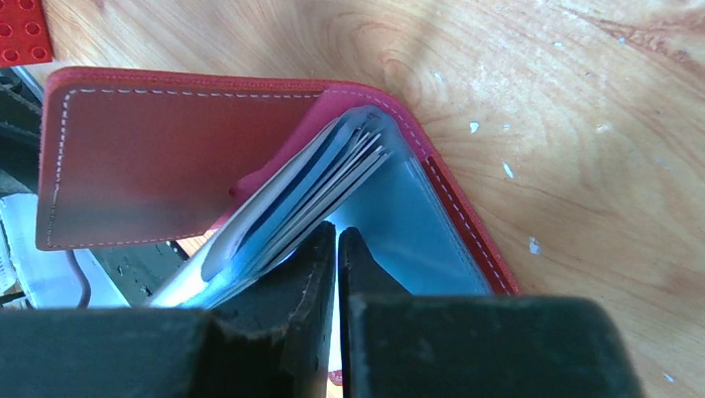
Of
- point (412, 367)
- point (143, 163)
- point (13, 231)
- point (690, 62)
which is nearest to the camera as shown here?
point (412, 367)

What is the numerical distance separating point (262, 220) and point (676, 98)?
0.320 feet

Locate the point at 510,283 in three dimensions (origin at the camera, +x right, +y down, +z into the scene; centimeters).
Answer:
(4.3, 2.3, 11.8)

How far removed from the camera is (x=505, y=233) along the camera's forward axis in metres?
0.12

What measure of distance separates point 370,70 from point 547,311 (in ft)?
0.34

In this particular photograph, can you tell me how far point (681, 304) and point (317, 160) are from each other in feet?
0.30

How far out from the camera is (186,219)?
131 millimetres

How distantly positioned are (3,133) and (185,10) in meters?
0.09

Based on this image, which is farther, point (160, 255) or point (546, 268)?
point (160, 255)

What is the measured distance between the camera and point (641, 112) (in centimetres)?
8.7

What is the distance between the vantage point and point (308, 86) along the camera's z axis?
0.11m

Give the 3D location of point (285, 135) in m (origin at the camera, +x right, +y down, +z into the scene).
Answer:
(-0.018, -0.017, 0.118)

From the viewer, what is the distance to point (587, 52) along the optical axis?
0.09 meters

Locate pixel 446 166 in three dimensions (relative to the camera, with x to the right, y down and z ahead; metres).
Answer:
(0.026, -0.009, 0.121)

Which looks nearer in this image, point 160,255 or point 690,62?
point 690,62

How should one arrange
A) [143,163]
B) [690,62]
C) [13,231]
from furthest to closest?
[13,231] > [143,163] > [690,62]

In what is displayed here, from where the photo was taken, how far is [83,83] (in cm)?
8.4

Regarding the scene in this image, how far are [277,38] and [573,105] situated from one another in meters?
0.10

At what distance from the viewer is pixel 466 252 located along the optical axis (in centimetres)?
12.1

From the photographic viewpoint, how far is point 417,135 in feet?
0.40

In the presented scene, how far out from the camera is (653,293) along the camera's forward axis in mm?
98

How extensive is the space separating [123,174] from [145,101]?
0.02 metres
